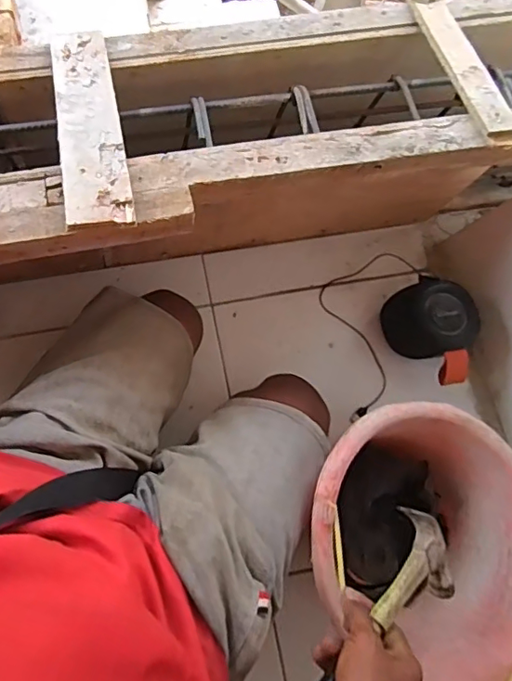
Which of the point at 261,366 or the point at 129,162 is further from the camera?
the point at 261,366

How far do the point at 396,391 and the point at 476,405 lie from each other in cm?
13.3

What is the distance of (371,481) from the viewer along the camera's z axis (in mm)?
807

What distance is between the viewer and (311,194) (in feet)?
2.261

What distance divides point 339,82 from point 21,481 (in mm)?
643

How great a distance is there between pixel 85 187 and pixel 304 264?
0.485 metres

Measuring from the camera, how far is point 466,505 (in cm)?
82.4

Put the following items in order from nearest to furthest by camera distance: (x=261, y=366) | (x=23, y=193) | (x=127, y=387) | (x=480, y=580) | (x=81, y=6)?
(x=23, y=193) < (x=127, y=387) < (x=480, y=580) < (x=261, y=366) < (x=81, y=6)

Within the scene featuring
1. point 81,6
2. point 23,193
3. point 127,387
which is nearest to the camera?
point 23,193

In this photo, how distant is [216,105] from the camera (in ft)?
2.124

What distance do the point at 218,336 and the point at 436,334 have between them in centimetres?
32.6

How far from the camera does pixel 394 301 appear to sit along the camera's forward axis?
35.77 inches

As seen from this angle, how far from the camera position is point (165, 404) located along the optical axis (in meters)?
0.703

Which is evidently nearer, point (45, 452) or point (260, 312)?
point (45, 452)

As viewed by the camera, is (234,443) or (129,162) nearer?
(129,162)

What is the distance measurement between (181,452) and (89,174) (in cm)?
36.6

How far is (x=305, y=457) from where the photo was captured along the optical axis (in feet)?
2.300

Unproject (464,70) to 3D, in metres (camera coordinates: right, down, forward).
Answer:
(0.252, -0.336, 0.631)

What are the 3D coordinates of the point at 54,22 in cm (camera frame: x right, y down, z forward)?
(-47.4, -74.6, 104.3)

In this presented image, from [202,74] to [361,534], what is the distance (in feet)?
2.174

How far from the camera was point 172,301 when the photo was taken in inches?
30.49

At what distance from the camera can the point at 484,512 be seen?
79.9 centimetres

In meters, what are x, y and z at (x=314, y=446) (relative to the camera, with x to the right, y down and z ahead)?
(0.064, 0.123, 0.721)
